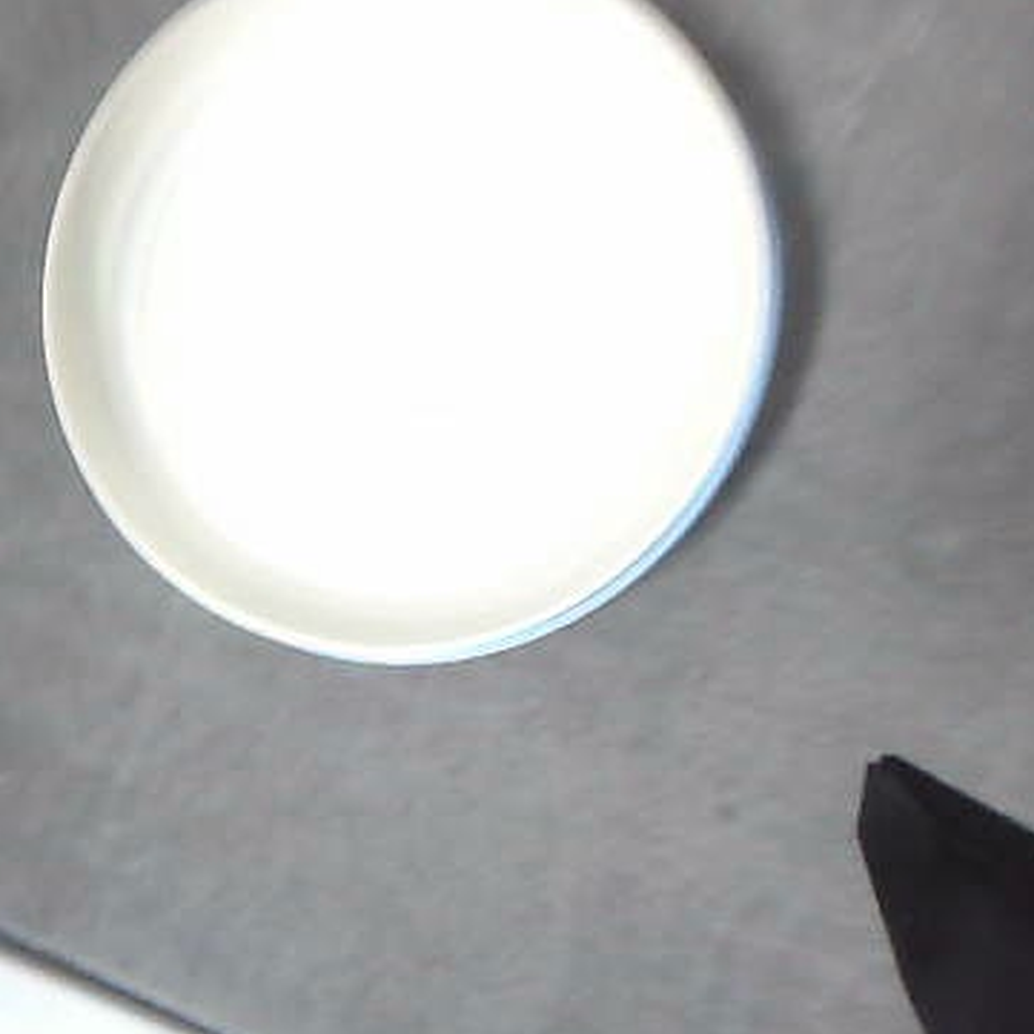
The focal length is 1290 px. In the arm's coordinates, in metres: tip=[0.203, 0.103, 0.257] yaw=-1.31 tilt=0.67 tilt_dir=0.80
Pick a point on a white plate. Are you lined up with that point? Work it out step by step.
White plate: at (411, 253)
Going straight down, the gripper lands at: (721, 768)
Offset right in the picture ≈ -0.081 m
Offset up in the picture ≈ 0.147 m
Picture right, in the arm's axes = (cos(yaw), sin(yaw)) = (cos(-1.31), sin(-1.31)) = (0.258, -0.966)
Picture up, in the arm's axes = (-sin(yaw), cos(yaw)) = (0.966, 0.258)
Move = offset right · picture right + offset up · picture up = -0.081 · (0.258, -0.966) + 0.147 · (0.966, 0.258) = (0.121, 0.116) m
New position = tip + move = (0.203, 0.103) + (0.121, 0.116) = (0.324, 0.219) m
Length of the move = √(0.121² + 0.116²) = 0.168 m
Lined up (within 0.02 m)? 0.168 ≥ 0.02, so no
